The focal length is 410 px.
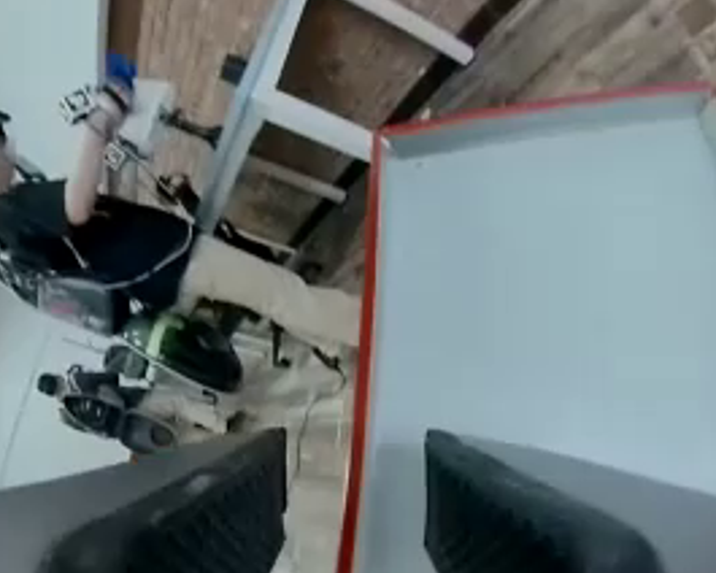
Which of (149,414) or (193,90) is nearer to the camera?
(193,90)

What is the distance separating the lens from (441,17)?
1304 millimetres

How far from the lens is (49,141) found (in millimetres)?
1922

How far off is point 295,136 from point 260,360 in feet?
5.430

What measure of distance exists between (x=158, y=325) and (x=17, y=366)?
4196 mm

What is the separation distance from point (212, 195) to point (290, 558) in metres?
1.516

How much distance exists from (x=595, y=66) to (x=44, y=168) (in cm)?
289.8

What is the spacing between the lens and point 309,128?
0.912m

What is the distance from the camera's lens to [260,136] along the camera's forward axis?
194.9 centimetres

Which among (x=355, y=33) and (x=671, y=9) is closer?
(x=671, y=9)

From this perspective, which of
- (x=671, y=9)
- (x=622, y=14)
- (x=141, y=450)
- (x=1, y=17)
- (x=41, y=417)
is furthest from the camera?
(x=41, y=417)

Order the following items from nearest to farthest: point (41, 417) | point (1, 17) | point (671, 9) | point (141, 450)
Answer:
point (671, 9), point (1, 17), point (141, 450), point (41, 417)

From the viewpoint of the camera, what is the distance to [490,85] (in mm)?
1258

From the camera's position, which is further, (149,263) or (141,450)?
(141,450)

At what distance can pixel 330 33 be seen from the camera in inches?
55.39

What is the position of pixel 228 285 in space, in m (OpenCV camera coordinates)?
(-0.357, 0.000, 1.108)

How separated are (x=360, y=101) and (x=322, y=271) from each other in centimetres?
94.4

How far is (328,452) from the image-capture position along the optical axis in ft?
5.263

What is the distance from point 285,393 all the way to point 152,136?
5.176 ft

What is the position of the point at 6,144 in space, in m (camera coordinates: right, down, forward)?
(-1.035, -0.390, 0.938)

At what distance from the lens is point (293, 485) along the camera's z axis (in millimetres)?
1805

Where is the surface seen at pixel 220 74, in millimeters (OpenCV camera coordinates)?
(-569, -862, 1498)

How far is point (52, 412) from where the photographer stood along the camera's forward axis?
3.846 metres
